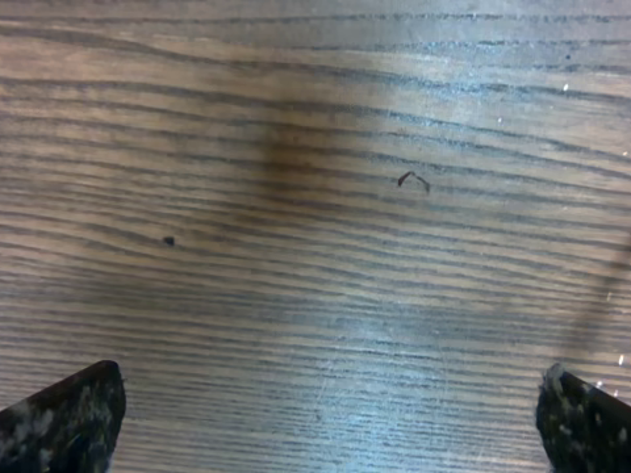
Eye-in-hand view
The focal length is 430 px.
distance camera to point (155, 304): 5.4 inches
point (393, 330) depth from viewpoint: 5.3 inches
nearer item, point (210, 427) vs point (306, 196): point (306, 196)
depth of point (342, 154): 4.8 inches
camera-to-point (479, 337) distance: 5.2 inches
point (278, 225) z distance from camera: 5.1 inches
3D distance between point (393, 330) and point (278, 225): 1.9 inches
